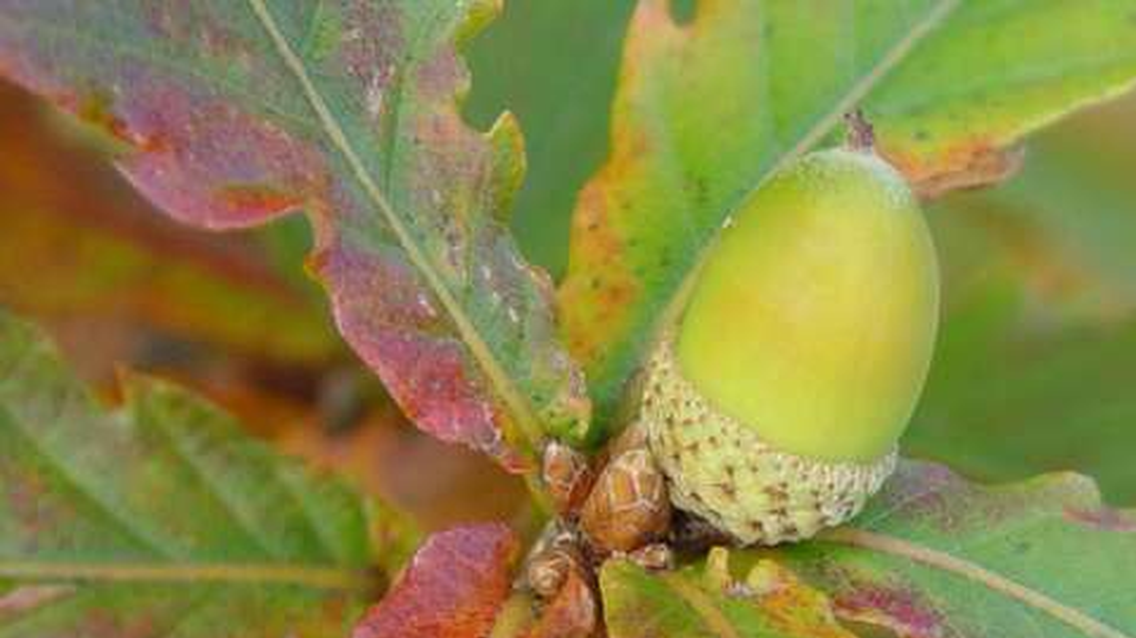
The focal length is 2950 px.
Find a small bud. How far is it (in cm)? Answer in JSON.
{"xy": [627, 503], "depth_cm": 18.1}
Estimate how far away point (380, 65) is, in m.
0.180
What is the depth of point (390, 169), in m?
0.180
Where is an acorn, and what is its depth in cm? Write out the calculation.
Location: (798, 352)
Edge pixels: (726, 532), (873, 152)
Size in the image = sqrt((873 - 726)**2 + (532 - 152)**2) = 407 px
Physical size ~ 2.4 cm
Depth = focal length * physical size / size in the image = 2950 * 2.4 / 407 = 17.4 cm
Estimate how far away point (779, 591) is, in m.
0.173
